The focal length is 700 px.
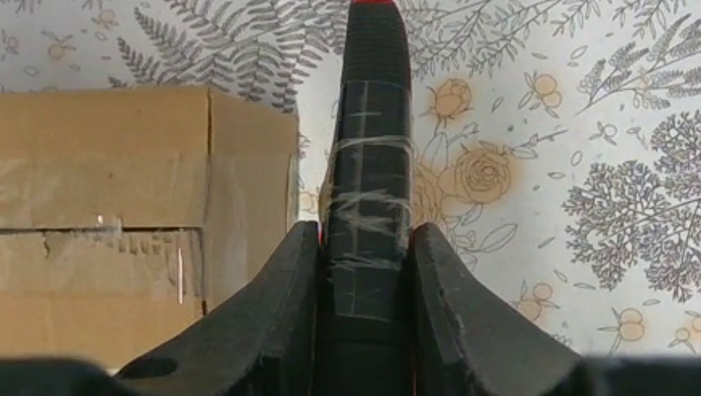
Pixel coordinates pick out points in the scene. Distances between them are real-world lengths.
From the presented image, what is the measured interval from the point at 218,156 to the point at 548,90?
0.167 m

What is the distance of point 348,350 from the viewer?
0.118m

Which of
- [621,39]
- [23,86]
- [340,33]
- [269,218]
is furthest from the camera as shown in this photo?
[23,86]

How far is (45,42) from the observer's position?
0.373 metres

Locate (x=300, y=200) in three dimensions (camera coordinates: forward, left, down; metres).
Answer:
(0.351, 0.025, 0.001)

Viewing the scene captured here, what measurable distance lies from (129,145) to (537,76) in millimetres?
192

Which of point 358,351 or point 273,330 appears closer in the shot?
point 273,330

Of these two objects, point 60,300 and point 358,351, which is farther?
point 60,300

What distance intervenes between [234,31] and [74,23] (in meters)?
0.089

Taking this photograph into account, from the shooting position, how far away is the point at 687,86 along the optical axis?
12.44 inches

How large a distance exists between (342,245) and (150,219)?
0.408ft

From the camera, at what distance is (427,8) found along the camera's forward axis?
0.336 metres

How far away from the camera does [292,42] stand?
1.144 ft

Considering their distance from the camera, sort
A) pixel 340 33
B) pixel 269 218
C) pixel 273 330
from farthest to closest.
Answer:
pixel 340 33 > pixel 269 218 > pixel 273 330

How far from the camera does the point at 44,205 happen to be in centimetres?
23.8

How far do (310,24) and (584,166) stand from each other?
0.151 meters

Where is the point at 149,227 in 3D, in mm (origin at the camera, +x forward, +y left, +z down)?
(236, 67, 10)

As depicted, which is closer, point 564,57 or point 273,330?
point 273,330

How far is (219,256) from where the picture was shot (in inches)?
10.09

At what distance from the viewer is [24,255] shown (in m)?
0.240

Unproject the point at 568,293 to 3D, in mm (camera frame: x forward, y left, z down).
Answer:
(328, -102, 45)

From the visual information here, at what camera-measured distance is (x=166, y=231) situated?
0.235m

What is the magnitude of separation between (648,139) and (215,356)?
0.949 feet
